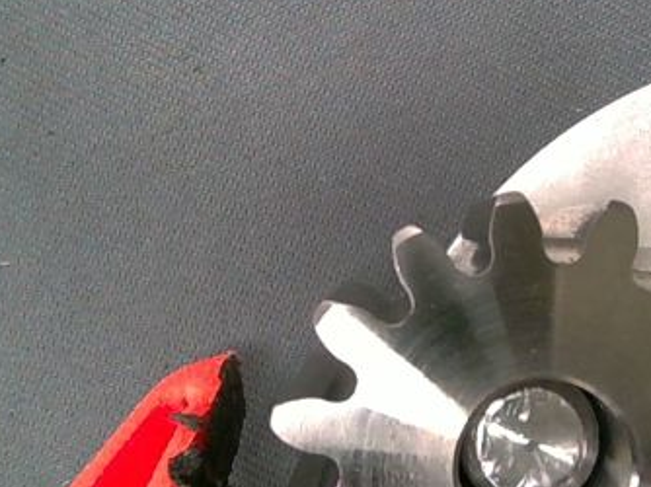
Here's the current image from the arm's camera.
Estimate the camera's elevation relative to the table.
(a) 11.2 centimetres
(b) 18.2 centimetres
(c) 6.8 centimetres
a
